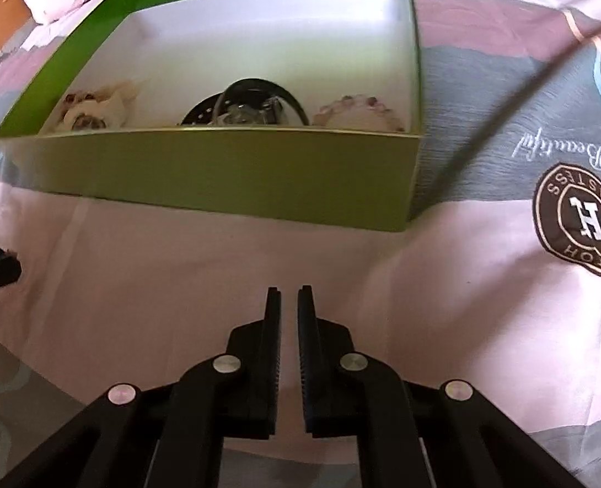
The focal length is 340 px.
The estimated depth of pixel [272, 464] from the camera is 133 mm.
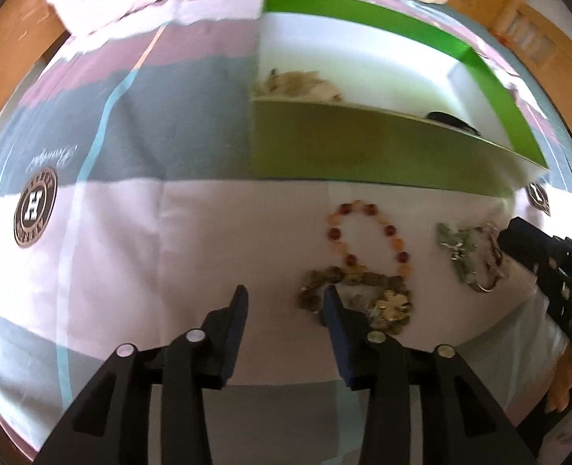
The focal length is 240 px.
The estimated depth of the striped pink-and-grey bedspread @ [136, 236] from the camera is 140 mm.
